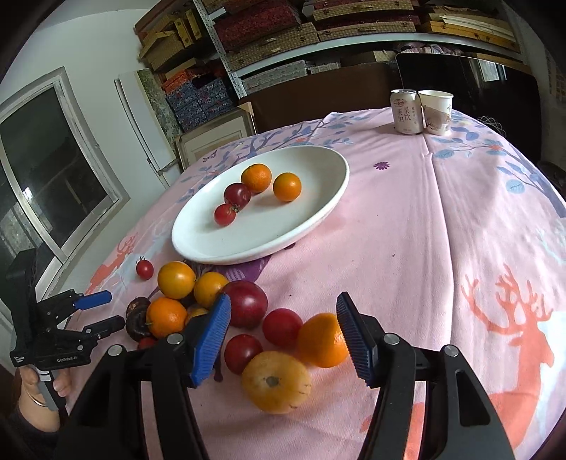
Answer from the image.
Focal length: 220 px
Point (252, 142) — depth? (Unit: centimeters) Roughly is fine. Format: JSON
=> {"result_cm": 60}
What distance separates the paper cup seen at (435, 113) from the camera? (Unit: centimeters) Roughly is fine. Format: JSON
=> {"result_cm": 28}
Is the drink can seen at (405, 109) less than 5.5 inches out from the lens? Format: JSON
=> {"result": false}
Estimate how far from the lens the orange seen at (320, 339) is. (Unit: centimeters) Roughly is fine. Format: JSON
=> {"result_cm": 12}
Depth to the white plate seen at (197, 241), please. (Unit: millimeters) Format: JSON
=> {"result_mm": 279}
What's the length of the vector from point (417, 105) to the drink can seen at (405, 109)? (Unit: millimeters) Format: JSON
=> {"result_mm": 27}
